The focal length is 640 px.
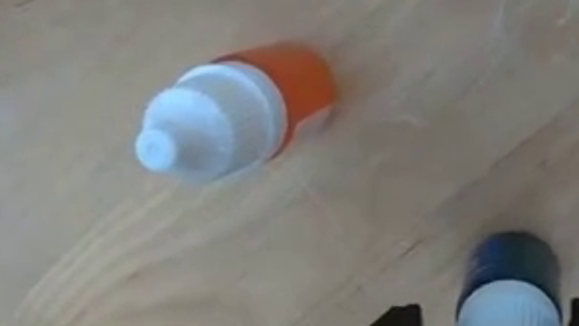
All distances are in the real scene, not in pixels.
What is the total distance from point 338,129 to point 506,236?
0.041 m

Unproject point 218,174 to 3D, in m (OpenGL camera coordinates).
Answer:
(-0.010, -0.002, -0.101)

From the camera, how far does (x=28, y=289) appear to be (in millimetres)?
175

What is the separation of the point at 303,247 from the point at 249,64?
5.0 cm

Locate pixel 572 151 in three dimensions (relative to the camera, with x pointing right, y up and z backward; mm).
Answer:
(55, 3, -117)

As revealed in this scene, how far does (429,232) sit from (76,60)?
0.084 metres

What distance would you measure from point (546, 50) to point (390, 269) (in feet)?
0.186

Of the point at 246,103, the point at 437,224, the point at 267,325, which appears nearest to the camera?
the point at 246,103

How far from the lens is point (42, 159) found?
162mm

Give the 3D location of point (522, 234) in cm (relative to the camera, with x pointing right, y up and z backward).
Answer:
(4.7, -1.4, -12.3)

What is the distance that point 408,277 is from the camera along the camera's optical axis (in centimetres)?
13.7

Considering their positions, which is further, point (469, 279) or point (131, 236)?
point (131, 236)

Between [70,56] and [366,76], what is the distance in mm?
65

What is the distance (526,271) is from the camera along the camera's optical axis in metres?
0.106

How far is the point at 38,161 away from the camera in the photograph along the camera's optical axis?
162 millimetres

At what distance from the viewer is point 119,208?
6.24 inches

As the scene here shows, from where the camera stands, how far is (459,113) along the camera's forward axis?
0.404 ft

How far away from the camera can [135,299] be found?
16.5 cm

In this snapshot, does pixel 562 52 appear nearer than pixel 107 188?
Yes

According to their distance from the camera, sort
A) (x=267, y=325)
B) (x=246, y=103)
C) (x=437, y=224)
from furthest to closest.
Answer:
(x=267, y=325) > (x=437, y=224) > (x=246, y=103)

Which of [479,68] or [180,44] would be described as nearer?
[479,68]

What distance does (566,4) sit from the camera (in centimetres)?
11.0

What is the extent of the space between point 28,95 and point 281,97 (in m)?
0.073
